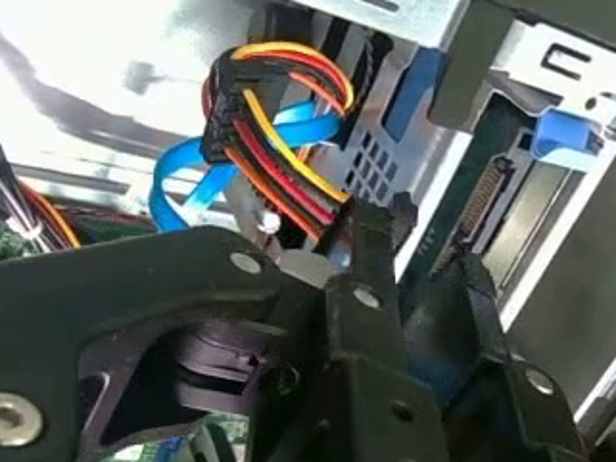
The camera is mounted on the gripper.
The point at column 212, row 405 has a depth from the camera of 10.9 cm.
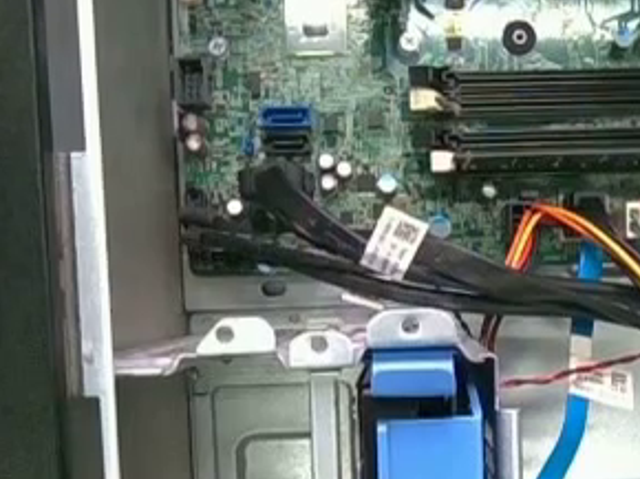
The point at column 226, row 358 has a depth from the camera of 17.7 cm.
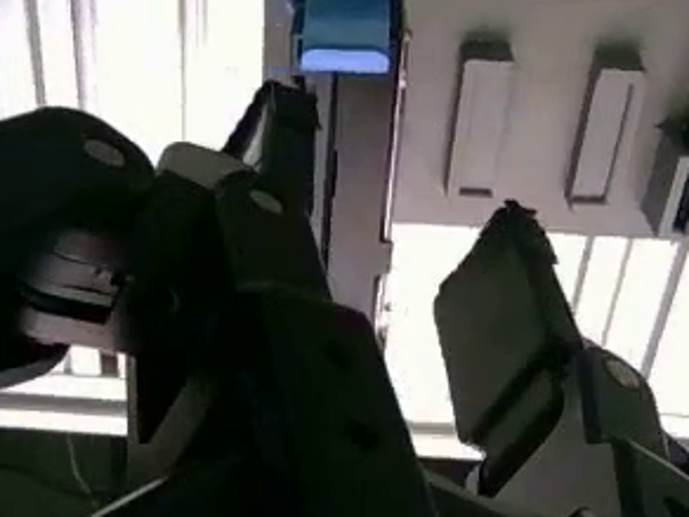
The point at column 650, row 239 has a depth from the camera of 37.5 cm.
